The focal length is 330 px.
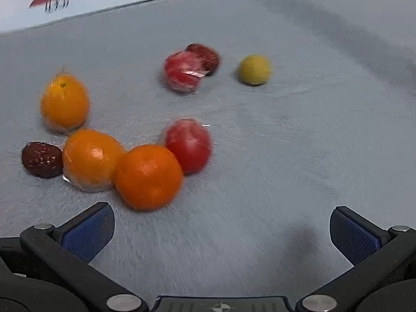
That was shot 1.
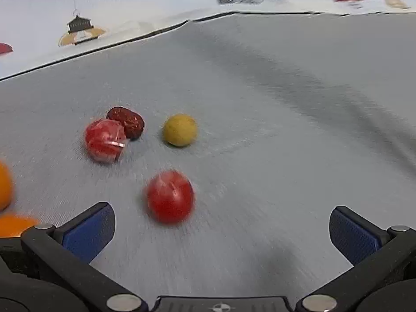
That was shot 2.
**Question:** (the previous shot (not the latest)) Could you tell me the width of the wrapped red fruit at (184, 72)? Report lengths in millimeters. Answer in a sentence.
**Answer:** The width of the wrapped red fruit at (184, 72) is 32 millimeters.

